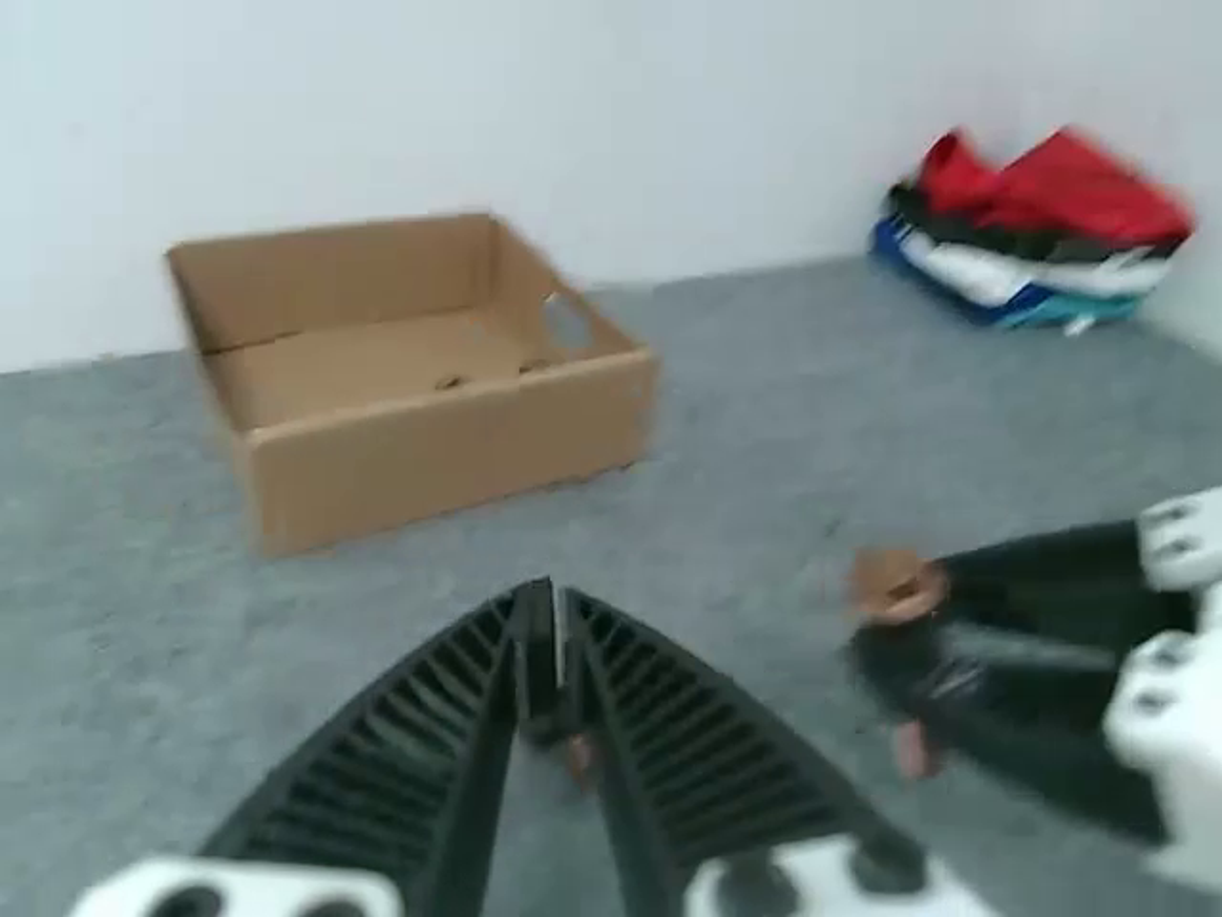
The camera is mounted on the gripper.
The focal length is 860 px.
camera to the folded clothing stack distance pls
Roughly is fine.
63 centimetres
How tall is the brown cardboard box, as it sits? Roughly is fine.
7 centimetres
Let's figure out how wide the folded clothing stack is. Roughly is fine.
20 centimetres
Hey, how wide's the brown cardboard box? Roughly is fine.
20 centimetres
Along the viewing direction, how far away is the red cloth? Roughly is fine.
68 centimetres
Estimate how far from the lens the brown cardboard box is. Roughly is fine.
49 centimetres
